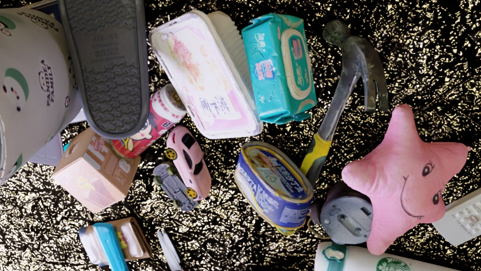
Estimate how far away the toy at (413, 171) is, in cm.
67.2
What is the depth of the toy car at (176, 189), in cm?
84.2
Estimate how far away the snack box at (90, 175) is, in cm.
82.5
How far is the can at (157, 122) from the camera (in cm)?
78.7
